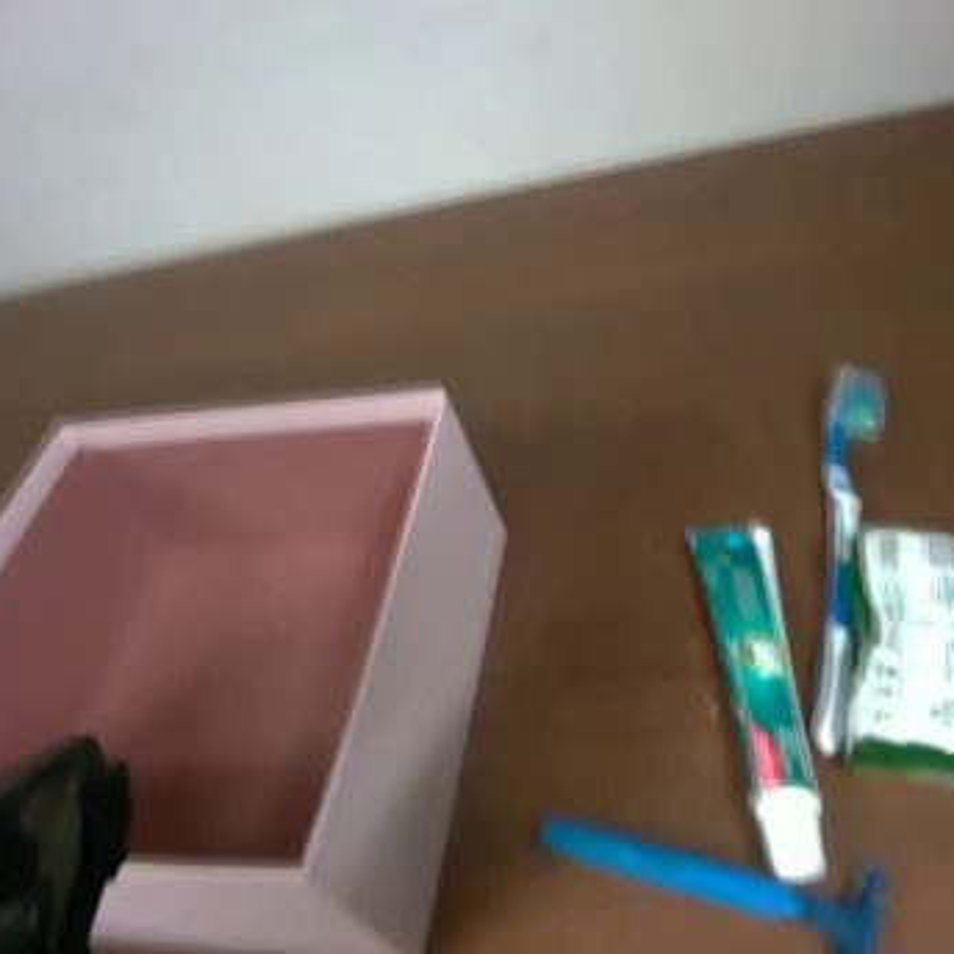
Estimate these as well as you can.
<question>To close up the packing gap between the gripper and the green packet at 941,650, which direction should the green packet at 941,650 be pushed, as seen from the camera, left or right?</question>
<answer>left</answer>
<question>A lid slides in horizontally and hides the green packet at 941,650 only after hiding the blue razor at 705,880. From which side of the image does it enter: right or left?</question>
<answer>left</answer>
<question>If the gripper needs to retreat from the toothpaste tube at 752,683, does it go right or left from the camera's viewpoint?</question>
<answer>left</answer>
